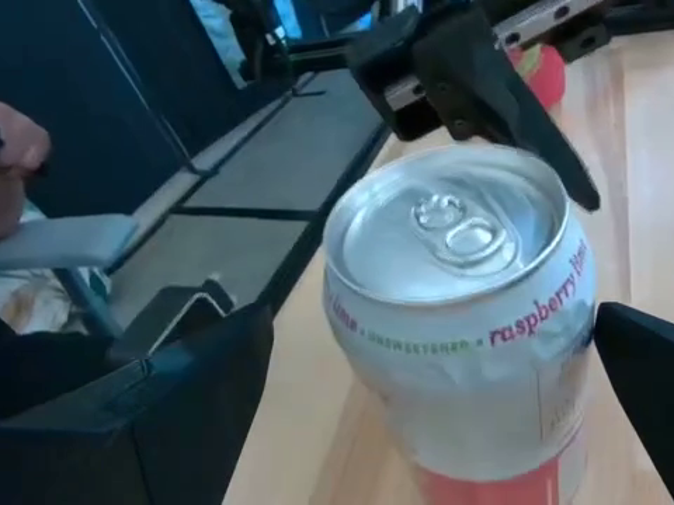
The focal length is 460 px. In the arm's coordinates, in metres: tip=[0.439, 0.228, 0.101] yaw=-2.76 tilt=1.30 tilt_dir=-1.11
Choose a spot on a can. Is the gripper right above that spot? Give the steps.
Can: pixel (454, 310)
Going straight down, the gripper lands at: (445, 329)
Gap right in the image ≈ 0.005 m
Gap up in the image ≈ -0.012 m (as if seen from straight overhead; perspective puts the point's pixel above the landing spot)
Image right, in the arm's axes = (cos(yaw), sin(yaw)) = (cos(-2.76), sin(-2.76)) = (-0.928, -0.372)
Image up, in the arm's axes = (-sin(yaw), cos(yaw)) = (0.372, -0.928)
Move = gap right * image right + gap up * image up = 0.005 * (-0.928, -0.372) + (-0.012) * (0.372, -0.928) = (-0.009, 0.009) m
Goal = tip + move = (0.439, 0.228) + (-0.009, 0.009) = (0.430, 0.237) m
Distance to move = sqrt((-0.009)^2 + 0.009^2) = 0.013 m
Lined up (within 0.02 m)? 0.013 < 0.02, so yes
